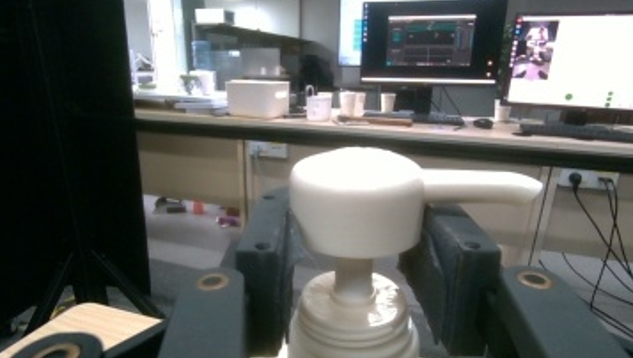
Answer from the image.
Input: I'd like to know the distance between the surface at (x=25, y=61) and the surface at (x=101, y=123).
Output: Roughly 0.3 meters.
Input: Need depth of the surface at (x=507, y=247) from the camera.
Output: Roughly 1.5 meters.
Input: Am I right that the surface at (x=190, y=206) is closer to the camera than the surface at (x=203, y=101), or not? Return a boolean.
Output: False
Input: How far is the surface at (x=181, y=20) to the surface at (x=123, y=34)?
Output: Roughly 3.8 meters.
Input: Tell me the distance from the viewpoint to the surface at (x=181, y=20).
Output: Roughly 4.5 meters.
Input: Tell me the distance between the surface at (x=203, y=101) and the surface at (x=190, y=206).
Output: Roughly 1.0 meters.
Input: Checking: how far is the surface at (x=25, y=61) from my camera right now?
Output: Roughly 1.2 meters.
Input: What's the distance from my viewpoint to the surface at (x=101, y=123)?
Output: Roughly 1.2 meters.
